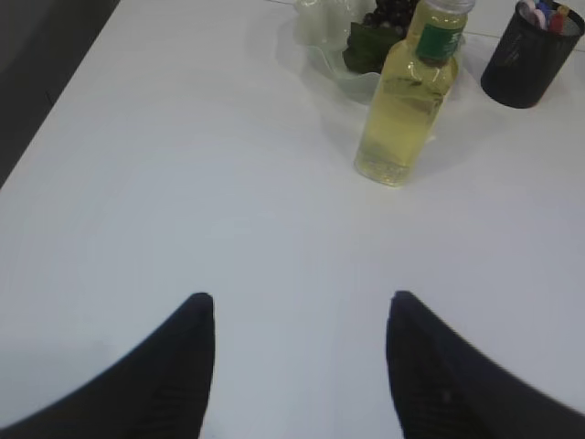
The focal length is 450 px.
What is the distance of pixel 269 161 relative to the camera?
0.479 m

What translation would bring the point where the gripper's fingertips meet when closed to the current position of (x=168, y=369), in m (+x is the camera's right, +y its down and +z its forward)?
(-0.025, -0.002, -0.038)

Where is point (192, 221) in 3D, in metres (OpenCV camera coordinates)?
(-0.094, 0.016, 0.423)

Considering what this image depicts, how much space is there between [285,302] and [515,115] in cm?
38.9

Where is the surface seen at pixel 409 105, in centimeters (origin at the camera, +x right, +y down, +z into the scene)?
(10.2, -8.7, 39.5)

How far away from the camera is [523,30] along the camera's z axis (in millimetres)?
524

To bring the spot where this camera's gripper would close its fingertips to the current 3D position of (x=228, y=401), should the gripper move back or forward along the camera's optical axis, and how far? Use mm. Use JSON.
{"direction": "forward", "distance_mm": 209}

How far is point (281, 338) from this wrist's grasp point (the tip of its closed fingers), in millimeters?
253

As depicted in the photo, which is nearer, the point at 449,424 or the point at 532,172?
the point at 449,424

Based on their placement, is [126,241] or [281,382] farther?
[126,241]

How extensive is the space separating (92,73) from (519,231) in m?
0.504

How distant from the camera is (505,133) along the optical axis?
1.778ft

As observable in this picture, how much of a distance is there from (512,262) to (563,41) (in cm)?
26.8

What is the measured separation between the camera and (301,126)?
51.5 cm

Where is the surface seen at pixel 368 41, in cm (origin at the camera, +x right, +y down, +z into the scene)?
(9.1, -19.5, 54.0)

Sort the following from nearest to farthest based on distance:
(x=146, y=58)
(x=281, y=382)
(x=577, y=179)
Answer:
(x=281, y=382), (x=577, y=179), (x=146, y=58)

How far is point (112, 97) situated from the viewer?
1.693 feet

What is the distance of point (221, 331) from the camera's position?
36.1 cm

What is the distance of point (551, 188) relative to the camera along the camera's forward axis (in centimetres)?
49.1

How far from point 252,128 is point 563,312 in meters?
0.353

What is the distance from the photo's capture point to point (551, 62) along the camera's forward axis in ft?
1.728

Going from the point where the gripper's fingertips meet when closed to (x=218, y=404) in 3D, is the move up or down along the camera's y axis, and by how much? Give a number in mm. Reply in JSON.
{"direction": "down", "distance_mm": 113}

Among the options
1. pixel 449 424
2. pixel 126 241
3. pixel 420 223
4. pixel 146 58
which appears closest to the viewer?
pixel 449 424

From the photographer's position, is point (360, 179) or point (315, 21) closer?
point (360, 179)

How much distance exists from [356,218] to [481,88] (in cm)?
28.9

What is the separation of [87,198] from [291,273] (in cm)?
20.6

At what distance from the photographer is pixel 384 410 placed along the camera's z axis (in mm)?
335
